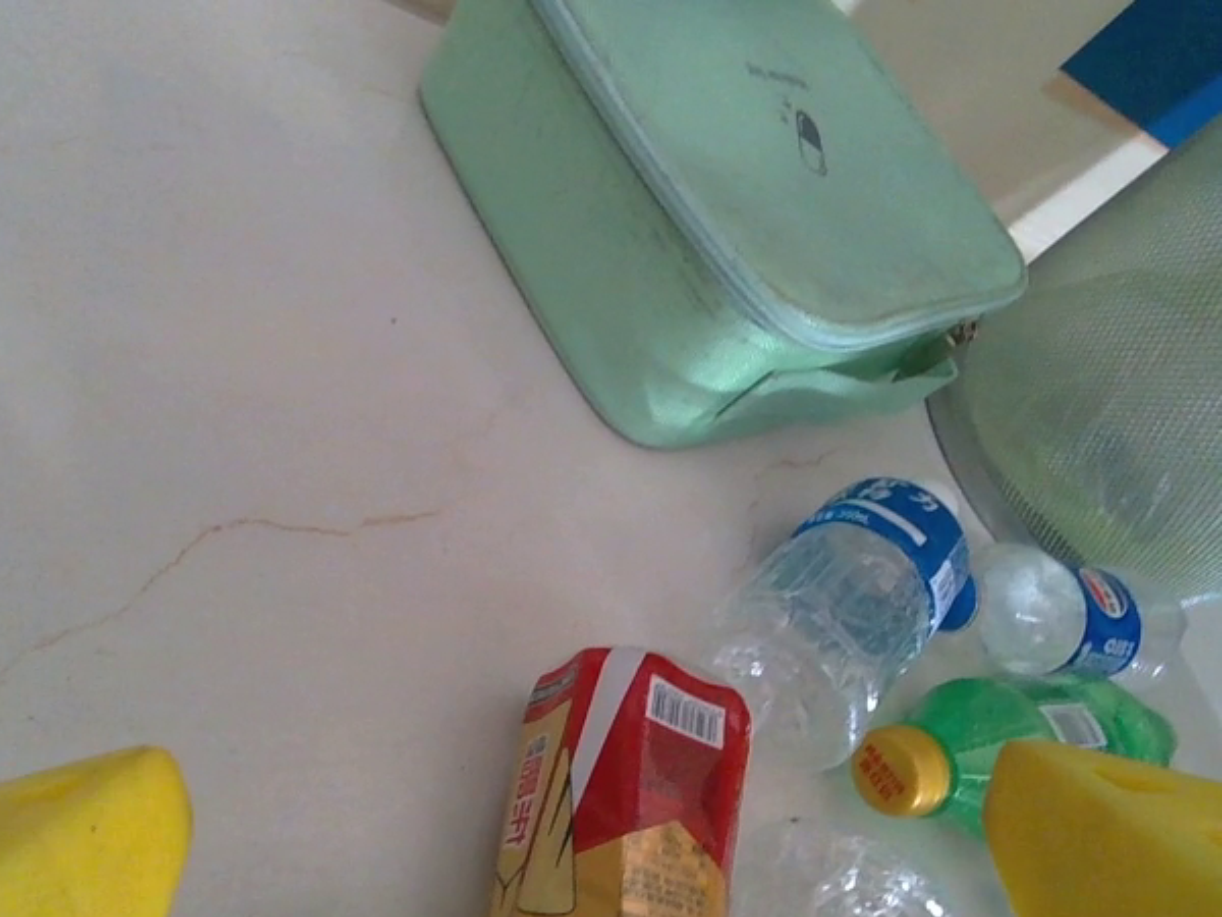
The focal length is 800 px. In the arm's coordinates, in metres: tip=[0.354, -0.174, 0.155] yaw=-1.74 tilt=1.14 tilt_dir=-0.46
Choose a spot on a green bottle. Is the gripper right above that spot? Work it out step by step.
Green bottle: pixel (925, 765)
Where the gripper would land: (279, 914)
Error right in the picture ≈ 0.191 m
Error up in the picture ≈ 0.051 m
Picture right, in the arm's axes = (cos(yaw), sin(yaw)) = (cos(-1.74), sin(-1.74)) = (-0.168, -0.986)
Picture up, in the arm's axes = (-sin(yaw), cos(yaw)) = (0.986, -0.168)
Move = error right * picture right + error up * picture up = 0.191 * (-0.168, -0.986) + 0.051 * (0.986, -0.168) = (0.018, -0.197) m
Goal = tip + move = (0.354, -0.174) + (0.018, -0.197) = (0.372, -0.371) m
Length of the move = sqrt(0.018^2 + (-0.197)^2) = 0.198 m
Lined up (within 0.02 m)? 0.198 >= 0.02, so no
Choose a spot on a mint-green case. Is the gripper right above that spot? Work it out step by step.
Mint-green case: pixel (744, 245)
Where the gripper would land: (279, 914)
Error right in the picture ≈ 0.092 m
Error up in the picture ≈ 0.200 m
Picture right, in the arm's axes = (cos(yaw), sin(yaw)) = (cos(-1.74), sin(-1.74)) = (-0.168, -0.986)
Picture up, in the arm's axes = (-sin(yaw), cos(yaw)) = (0.986, -0.168)
Move = error right * picture right + error up * picture up = 0.092 * (-0.168, -0.986) + 0.200 * (0.986, -0.168) = (0.182, -0.124) m
Goal = tip + move = (0.354, -0.174) + (0.182, -0.124) = (0.536, -0.298) m
Length of the move = sqrt(0.182^2 + (-0.124)^2) = 0.220 m
Lined up (within 0.02 m)? 0.220 >= 0.02, so no
